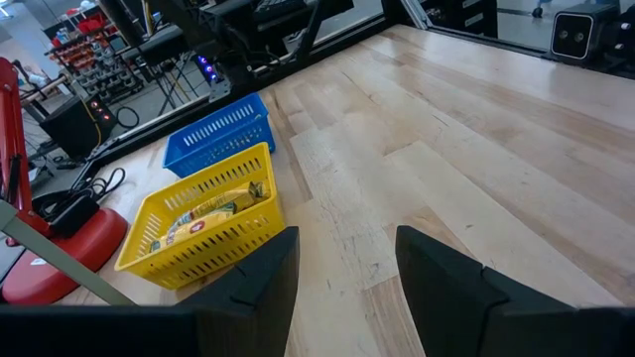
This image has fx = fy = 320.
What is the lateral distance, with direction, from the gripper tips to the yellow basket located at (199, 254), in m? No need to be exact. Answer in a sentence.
With respect to the gripper tips, the lateral displacement of the yellow basket located at (199, 254) is 0.12m left.

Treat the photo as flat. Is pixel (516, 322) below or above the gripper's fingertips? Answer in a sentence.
In the photo, pixel (516, 322) is below the gripper's fingertips.

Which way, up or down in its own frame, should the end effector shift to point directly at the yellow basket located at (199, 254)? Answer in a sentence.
In the gripper's own frame, the vertical direction toward the yellow basket located at (199, 254) is down.

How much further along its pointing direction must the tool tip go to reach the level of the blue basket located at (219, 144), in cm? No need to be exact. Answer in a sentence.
Projected onto the approach axis, the distance from the fingertips to the blue basket located at (219, 144) comes to 31cm.

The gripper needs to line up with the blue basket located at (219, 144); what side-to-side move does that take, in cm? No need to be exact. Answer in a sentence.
Lining my fingers up with the blue basket located at (219, 144) takes a sideways move of 14cm left.

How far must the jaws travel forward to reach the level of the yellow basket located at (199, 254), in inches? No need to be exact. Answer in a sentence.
In the pointing direction, the distance still to close between the jaws and the yellow basket located at (199, 254) is 6in.

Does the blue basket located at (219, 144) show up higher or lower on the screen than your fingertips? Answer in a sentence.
The blue basket located at (219, 144) is higher in the photo.

